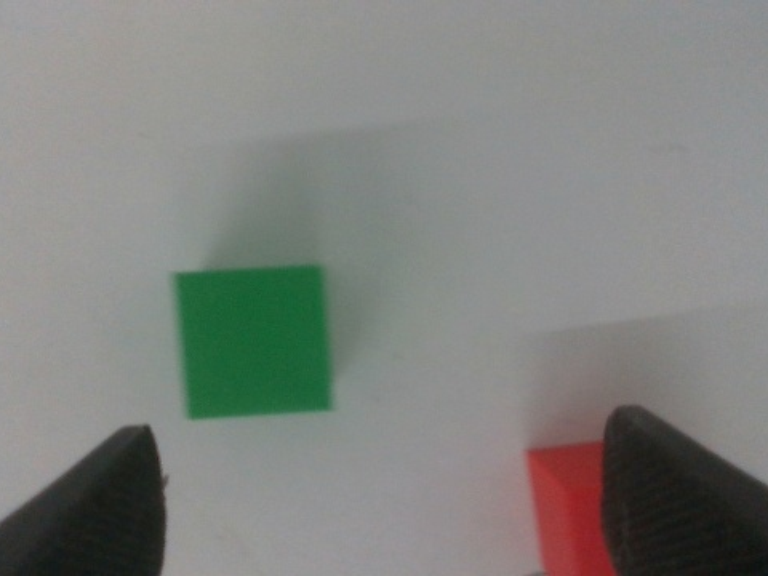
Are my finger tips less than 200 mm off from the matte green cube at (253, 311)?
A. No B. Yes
B
